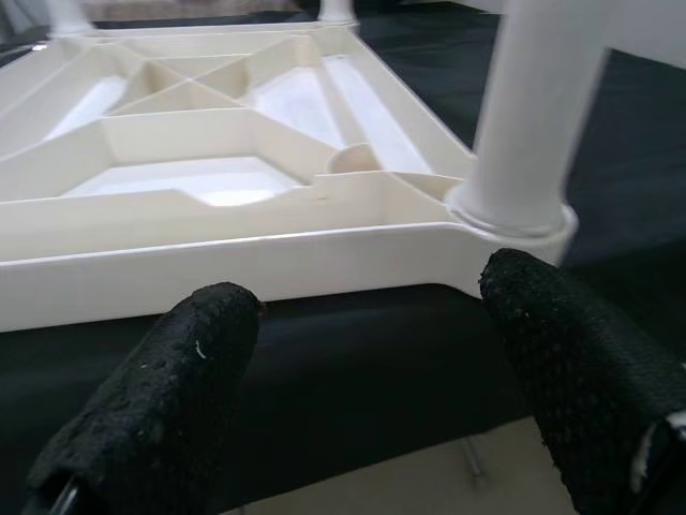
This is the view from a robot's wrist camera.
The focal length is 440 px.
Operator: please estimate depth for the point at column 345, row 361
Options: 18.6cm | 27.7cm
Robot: 18.6cm
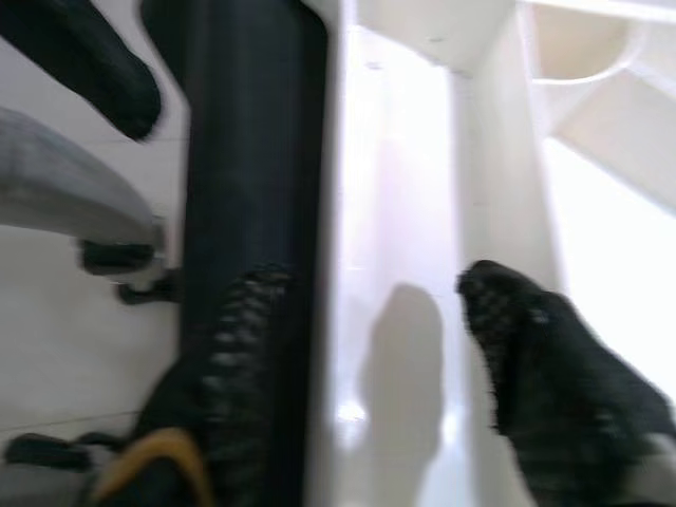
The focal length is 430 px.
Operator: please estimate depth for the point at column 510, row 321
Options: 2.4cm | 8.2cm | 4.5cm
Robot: 8.2cm
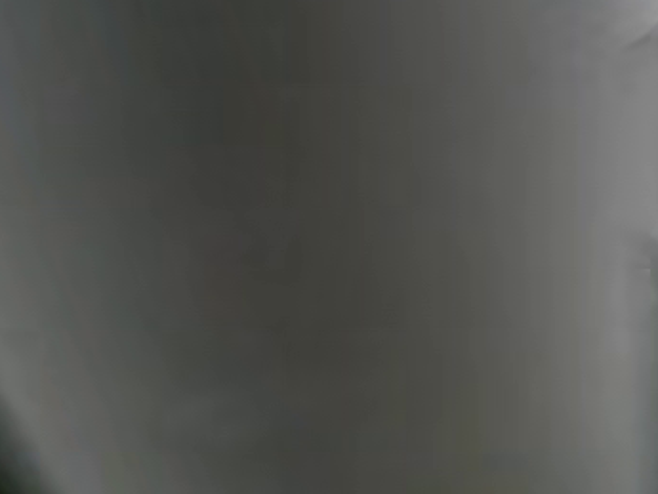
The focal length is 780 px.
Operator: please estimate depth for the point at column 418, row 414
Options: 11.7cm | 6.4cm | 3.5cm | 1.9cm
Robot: 6.4cm
